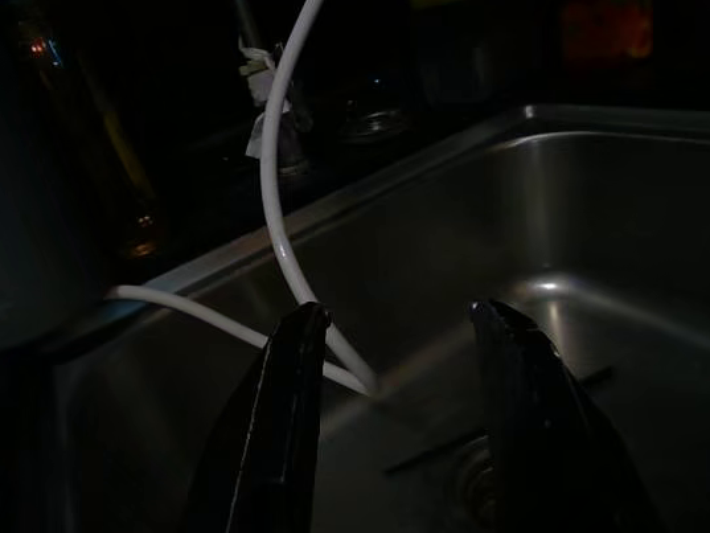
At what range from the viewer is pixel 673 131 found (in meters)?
0.43

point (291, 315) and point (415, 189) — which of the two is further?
point (415, 189)

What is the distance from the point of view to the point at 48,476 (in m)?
0.27

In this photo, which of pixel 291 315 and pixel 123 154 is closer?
pixel 291 315

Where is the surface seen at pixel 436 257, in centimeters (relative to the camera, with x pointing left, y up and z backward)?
(-7.6, 0.9, -49.8)

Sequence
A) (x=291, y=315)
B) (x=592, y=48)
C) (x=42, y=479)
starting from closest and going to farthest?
(x=291, y=315)
(x=42, y=479)
(x=592, y=48)

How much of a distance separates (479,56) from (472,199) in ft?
0.46

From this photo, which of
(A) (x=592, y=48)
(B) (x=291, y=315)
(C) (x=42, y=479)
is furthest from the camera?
(A) (x=592, y=48)

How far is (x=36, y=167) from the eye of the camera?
0.32 metres

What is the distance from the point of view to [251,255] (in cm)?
42.6

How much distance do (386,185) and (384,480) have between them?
0.25m

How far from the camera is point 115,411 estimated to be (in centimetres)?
34.7

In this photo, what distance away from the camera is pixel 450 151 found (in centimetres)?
50.0

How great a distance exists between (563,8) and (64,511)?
560mm

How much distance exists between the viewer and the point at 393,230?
0.47 metres

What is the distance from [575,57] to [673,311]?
0.26 meters

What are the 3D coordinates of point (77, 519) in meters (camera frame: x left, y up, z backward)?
(0.131, -0.119, -0.257)

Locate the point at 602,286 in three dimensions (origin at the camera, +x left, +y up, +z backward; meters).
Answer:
(-0.241, -0.019, -0.521)

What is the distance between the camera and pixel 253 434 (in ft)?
0.24

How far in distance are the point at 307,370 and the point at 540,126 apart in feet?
1.62

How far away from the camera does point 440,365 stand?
0.51 m

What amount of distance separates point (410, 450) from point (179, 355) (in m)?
0.20

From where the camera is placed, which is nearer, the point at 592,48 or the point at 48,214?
the point at 48,214
